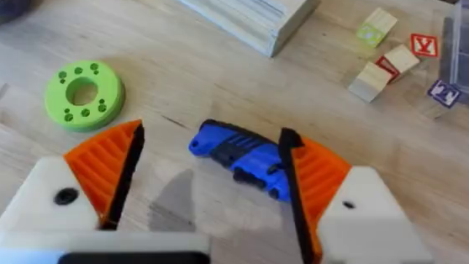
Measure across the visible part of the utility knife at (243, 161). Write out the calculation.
Actual span ≈ 5.3 cm
Edges: (235, 180), (257, 133)
Span in the image = √((257 - 235)² + (180 - 133)²) = 52 px
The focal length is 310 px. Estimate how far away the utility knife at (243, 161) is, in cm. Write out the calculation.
Distance = focal length × actual span / span in the image = 310 × 5.3 / 52 = 31.6 cm
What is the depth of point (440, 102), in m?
0.334
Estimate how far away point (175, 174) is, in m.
0.339
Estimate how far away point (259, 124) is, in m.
0.359
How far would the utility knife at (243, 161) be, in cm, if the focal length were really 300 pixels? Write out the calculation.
Distance = focal length × actual span / span in the image = 300 × 5.3 / 52 = 30.6 cm
